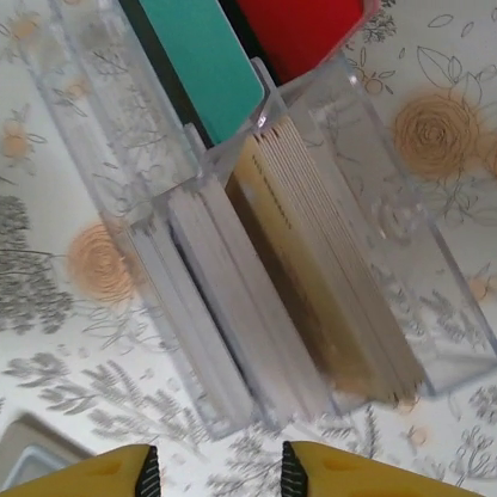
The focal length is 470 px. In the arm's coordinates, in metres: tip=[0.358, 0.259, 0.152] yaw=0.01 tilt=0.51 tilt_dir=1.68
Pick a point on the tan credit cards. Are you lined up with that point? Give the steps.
Tan credit cards: pixel (307, 239)
Spot straight below the gripper: (230, 396)
Error right in the image ≈ 0.024 m
Error up in the image ≈ 0.050 m
Image right, in the arm's axes = (cos(yaw), sin(yaw)) = (cos(0.01), sin(0.01)) = (1.000, 0.010)
Image up, in the arm's axes = (-sin(yaw), cos(yaw)) = (-0.010, 1.000)
Move = error right * image right + error up * image up = 0.024 * (1.000, 0.010) + 0.050 * (-0.010, 1.000) = (0.024, 0.050) m
Goal = tip + move = (0.358, 0.259) + (0.024, 0.050) = (0.382, 0.309) m
Length of the move = sqrt(0.024^2 + 0.050^2) = 0.055 m
Lined up (within 0.02 m)? 0.055 >= 0.02, so no
